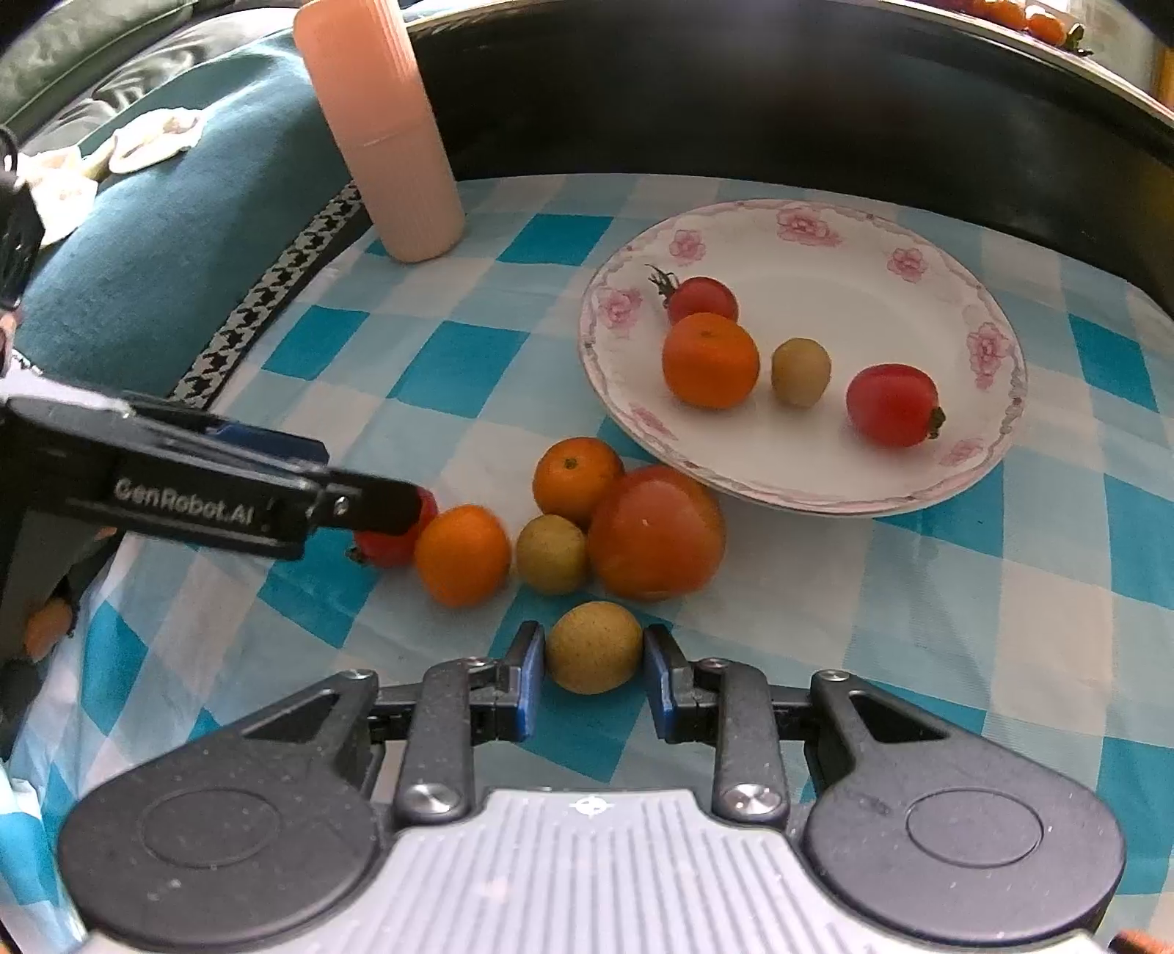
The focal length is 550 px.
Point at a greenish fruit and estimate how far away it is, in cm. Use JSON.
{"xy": [551, 552], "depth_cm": 17.2}
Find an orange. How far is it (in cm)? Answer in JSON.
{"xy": [463, 555], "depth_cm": 17.3}
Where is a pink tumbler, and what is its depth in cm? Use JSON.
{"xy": [382, 133], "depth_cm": 23.0}
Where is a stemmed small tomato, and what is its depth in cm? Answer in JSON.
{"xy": [700, 298], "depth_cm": 20.7}
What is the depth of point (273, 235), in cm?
27.4
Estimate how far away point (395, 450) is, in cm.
23.4
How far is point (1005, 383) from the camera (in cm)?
15.9
